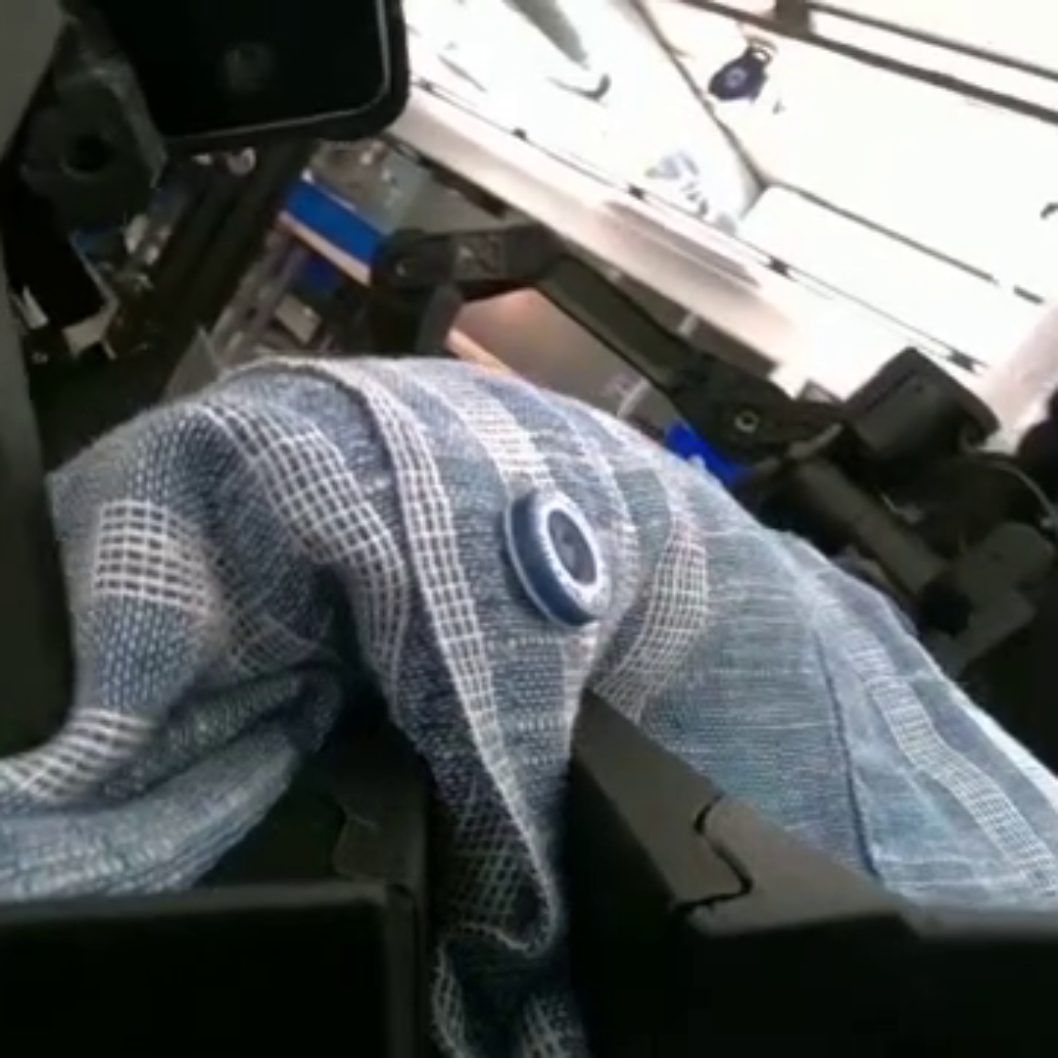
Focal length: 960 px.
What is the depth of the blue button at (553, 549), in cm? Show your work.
Physical size ≈ 1.2 cm
Opposite edges: (530, 491), (583, 625)
Size in pixels = √((583 − 530)² + (625 − 491)²) = 144 px
Distance from the camera = focal length × physical size ÷ size in pixels = 960 × 1.2 ÷ 144 = 8.0 cm
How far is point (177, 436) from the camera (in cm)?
7.9
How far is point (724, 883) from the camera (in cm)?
6.0
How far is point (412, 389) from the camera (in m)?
0.082
